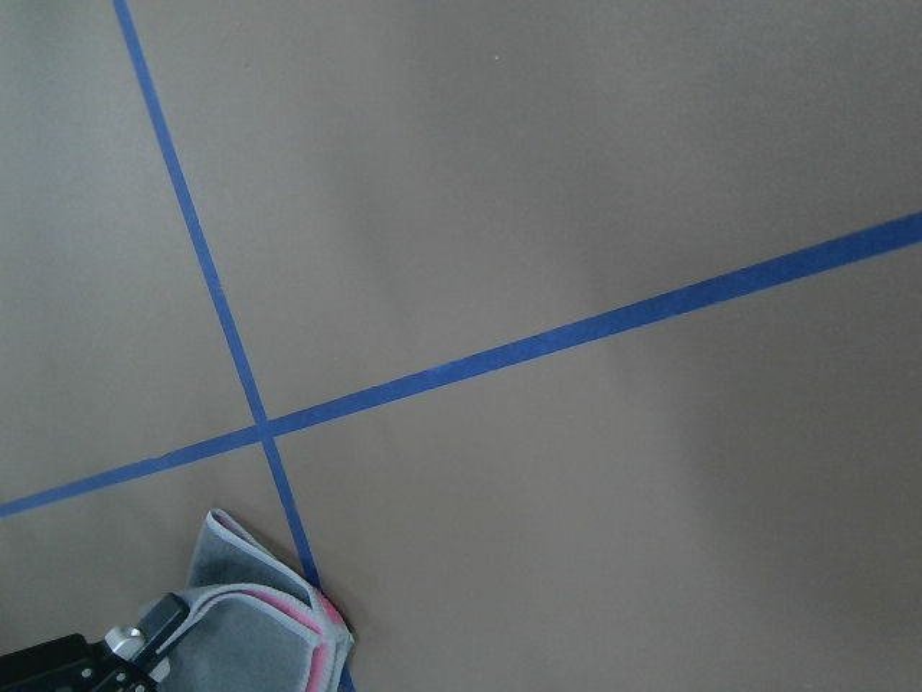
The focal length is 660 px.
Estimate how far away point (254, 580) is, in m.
0.399
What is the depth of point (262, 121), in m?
0.354
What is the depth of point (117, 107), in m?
0.402
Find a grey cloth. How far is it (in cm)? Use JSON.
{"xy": [261, 630], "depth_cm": 39.8}
